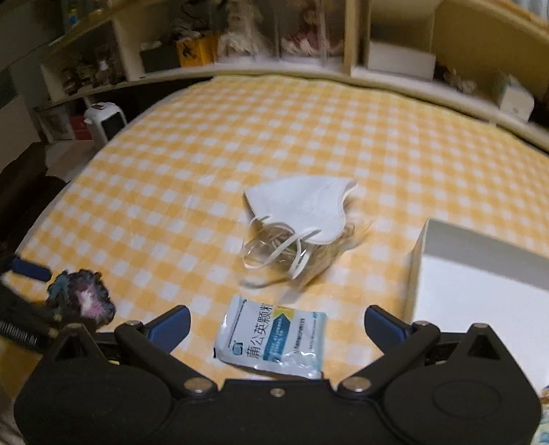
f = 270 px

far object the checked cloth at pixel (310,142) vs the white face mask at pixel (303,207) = the checked cloth
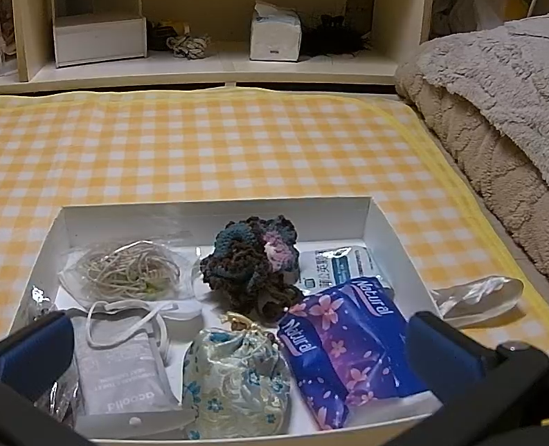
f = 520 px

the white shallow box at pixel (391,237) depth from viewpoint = 46.7 centimetres
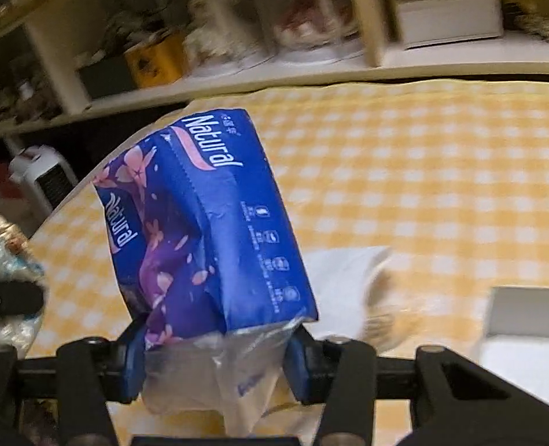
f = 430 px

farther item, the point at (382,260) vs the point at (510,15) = the point at (510,15)
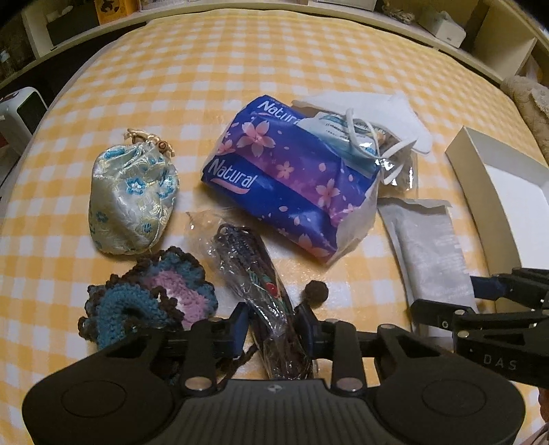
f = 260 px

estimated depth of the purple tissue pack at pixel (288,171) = 16.6 centimetres
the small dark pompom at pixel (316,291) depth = 16.9 centimetres
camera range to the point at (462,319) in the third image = 30.3 centimetres
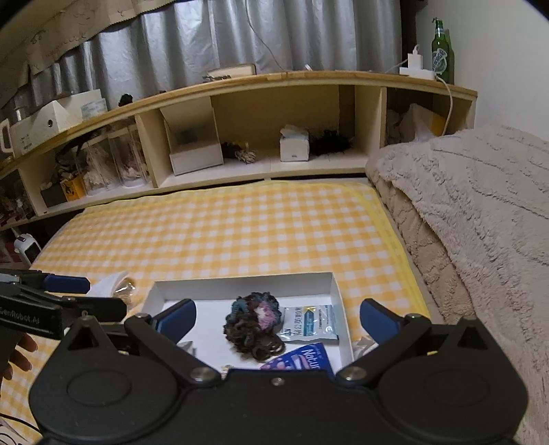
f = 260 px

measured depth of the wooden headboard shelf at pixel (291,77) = 55.0 centimetres
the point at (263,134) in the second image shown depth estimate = 70.6 centimetres
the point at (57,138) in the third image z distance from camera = 99.0 centimetres
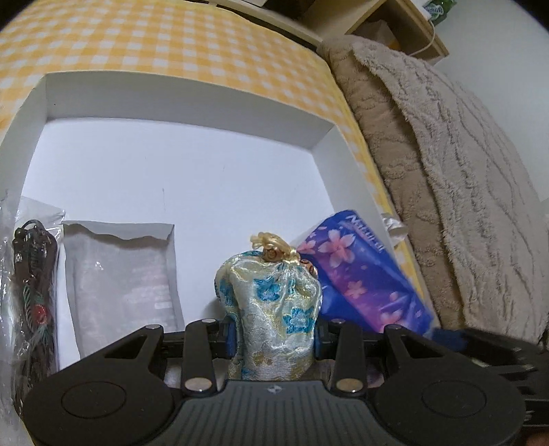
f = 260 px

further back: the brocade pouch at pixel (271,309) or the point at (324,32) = the point at (324,32)
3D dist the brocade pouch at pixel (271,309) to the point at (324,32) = 76.2 centimetres
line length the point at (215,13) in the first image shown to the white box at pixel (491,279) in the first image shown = 82.3 centimetres
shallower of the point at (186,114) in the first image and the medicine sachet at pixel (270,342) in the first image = the medicine sachet at pixel (270,342) in the first image
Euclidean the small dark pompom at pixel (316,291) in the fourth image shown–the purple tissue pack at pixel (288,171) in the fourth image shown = 8.3 centimetres
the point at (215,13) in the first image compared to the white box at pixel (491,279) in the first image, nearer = the white box at pixel (491,279) in the first image
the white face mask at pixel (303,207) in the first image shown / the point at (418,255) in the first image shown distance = 12.0 centimetres
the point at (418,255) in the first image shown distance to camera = 22.6 centimetres
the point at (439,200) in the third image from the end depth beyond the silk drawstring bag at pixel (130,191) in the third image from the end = 6.7 centimetres
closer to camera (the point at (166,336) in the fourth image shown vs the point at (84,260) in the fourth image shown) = the point at (166,336) in the fourth image shown
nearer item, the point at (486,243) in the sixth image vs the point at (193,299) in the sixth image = the point at (193,299) in the sixth image
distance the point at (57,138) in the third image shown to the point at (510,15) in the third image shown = 105.0 centimetres
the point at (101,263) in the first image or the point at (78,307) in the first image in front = the point at (78,307) in the first image
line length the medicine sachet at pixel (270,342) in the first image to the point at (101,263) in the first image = 22.7 centimetres
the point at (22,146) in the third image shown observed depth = 106.4 centimetres
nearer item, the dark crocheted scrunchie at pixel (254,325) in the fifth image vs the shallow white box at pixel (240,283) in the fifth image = the dark crocheted scrunchie
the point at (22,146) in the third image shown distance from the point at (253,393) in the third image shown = 121.2 centimetres
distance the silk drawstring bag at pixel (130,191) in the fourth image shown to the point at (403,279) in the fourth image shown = 21.2 centimetres
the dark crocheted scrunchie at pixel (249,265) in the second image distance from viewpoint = 41.4 centimetres
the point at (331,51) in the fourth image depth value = 30.6 centimetres
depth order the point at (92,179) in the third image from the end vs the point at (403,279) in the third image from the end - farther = the point at (403,279) in the third image from the end
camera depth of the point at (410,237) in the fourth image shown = 19.0 centimetres
